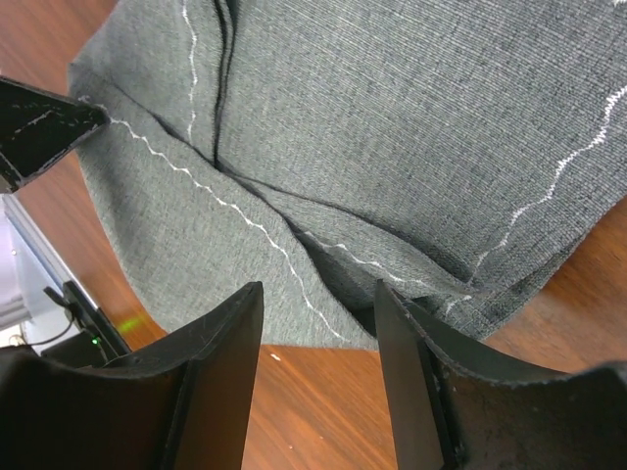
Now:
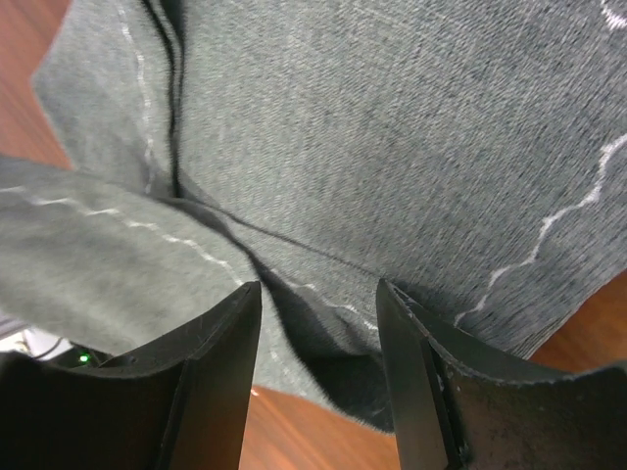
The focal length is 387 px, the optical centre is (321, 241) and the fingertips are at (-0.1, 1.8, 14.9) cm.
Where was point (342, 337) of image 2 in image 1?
[371, 290]
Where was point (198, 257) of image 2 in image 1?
[241, 220]
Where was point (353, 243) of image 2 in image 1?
[387, 198]
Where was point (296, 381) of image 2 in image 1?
[330, 321]
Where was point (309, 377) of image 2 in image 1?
[344, 312]
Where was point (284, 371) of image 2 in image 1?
[319, 314]
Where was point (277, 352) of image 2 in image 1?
[311, 298]
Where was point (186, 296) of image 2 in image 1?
[230, 256]
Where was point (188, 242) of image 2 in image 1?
[234, 206]
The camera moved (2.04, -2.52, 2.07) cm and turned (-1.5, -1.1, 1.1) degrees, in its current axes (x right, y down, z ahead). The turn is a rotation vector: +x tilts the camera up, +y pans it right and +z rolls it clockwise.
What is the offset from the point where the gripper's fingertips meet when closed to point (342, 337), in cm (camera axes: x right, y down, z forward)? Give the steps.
Match in image 1: (371, 290)
Lens distortion: small
Corrected for the turn = (371, 290) rotated by (1.5, 1.1, -1.1) degrees = (379, 279)
Parallax in y = 279 - 337 = -58 px
Pixels from centre = 279 - 241 = 38 px
Depth = (focal length · move down - pixels from centre · move ahead) / parallax = (387 · (-2.52) - 38 · 2.07) / (-58) = (-975.24 - 78.66) / (-58) = -1053.9 / (-58) = 18.2 cm
Right of the camera = (x - centre x) · depth / focal length = (342 - 321) · 18.2 / 387 = 1.0 cm
Down from the camera = (y - centre y) · depth / focal length = (337 - 241) · 18.2 / 387 = 4.5 cm
From the fingertips = (right, down, depth) - fingertips = (1.0, 4.5, 18.2) - (-0.1, 1.8, 14.9) = (1.1, 2.7, 3.3) cm
Would the fingertips close on that exact spot? no
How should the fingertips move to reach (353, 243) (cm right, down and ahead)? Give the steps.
Match in image 1: (387, 198)
Lens distortion: small
Corrected for the turn = (387, 198) rotated by (1.5, 1.1, -1.1) degrees = (394, 186)
Parallax in y = 186 - 243 = -57 px
Pixels from centre = 186 - 241 = -55 px
Depth = (focal length · move down - pixels from centre · move ahead) / parallax = (387 · (-2.52) - (-55) · 2.07) / (-57) = (-975.24 - (-113.85)) / (-57) = -861.39 / (-57) = 15.1 cm
Right of the camera = (x - centre x) · depth / focal length = (353 - 321) · 15.1 / 387 = 1.2 cm
Down from the camera = (y - centre y) · depth / focal length = (243 - 241) · 15.1 / 387 = 0.1 cm
From the fingertips = (right, down, depth) - fingertips = (1.2, 0.1, 15.1) - (-0.1, 1.8, 14.9) = (1.3, -1.7, 0.2) cm
Would the fingertips close on that exact spot? maybe
